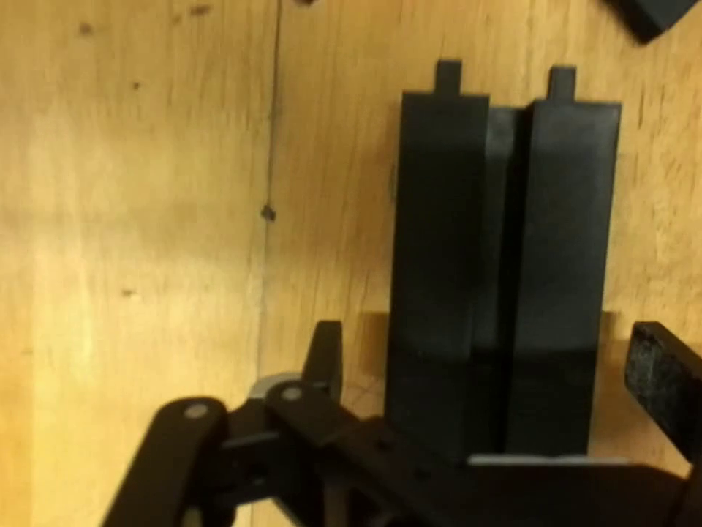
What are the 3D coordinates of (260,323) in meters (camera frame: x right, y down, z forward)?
(-0.030, 0.020, 0.181)

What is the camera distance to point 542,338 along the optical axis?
15.1 centimetres

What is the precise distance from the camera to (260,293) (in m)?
0.180

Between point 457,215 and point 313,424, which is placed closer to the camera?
point 313,424

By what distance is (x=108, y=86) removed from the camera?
0.177 m

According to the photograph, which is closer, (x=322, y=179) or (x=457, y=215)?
(x=457, y=215)

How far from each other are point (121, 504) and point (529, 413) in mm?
112

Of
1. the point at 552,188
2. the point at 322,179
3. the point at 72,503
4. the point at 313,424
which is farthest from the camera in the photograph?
the point at 72,503

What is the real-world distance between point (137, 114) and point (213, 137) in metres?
0.025

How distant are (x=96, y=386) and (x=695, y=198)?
0.680ft

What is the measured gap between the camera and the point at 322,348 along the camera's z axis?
138 mm

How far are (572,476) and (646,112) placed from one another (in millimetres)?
123

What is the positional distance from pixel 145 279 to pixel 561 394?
0.137 m

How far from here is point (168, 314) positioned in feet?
0.603

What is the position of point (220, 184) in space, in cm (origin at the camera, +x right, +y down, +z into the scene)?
(-4.2, -2.6, 17.7)

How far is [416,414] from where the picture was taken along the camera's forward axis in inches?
6.14

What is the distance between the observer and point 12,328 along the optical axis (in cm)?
19.0

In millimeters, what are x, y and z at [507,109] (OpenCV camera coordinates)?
(47, -46, 159)

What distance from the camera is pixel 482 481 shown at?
8.0cm

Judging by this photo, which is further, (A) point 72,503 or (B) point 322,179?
(A) point 72,503

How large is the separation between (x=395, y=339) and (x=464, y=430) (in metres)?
0.035

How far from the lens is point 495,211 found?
0.157 metres

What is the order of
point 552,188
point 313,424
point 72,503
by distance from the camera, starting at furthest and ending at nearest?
point 72,503 → point 552,188 → point 313,424
